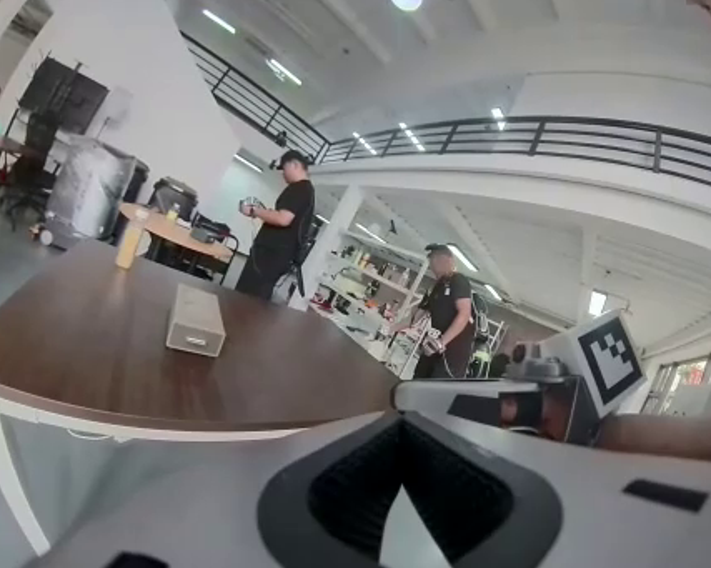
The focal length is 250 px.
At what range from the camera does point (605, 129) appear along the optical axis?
159.2 centimetres

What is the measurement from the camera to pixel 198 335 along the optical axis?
520 millimetres

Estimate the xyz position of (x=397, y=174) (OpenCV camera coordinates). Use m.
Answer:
(0.541, -1.513, 3.256)

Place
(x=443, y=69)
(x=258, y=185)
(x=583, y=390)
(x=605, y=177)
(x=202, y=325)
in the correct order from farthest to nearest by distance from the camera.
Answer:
(x=258, y=185) → (x=443, y=69) → (x=605, y=177) → (x=202, y=325) → (x=583, y=390)

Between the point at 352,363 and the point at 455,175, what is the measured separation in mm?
2448

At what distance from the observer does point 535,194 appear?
1.815 meters

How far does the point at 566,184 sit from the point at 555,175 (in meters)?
0.126

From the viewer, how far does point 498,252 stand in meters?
4.106

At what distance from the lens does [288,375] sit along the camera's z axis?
658mm

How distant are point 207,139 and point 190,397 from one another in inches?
164.85

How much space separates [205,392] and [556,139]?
3373 millimetres

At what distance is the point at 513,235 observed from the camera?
11.032 feet

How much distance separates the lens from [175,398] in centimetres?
37.9

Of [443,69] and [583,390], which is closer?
[583,390]

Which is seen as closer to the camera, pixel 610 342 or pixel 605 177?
pixel 610 342

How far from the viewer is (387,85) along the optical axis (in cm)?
507.3

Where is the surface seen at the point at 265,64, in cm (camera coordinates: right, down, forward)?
(-294.6, -659.2, 617.2)

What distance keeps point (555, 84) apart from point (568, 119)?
0.959 m

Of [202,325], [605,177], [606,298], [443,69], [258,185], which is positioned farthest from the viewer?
[258,185]

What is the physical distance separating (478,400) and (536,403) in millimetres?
44

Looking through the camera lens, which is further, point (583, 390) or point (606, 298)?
point (606, 298)

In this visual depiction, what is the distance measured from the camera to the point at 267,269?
1885mm

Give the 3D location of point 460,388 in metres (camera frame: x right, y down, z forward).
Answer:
(0.072, 0.075, 0.160)
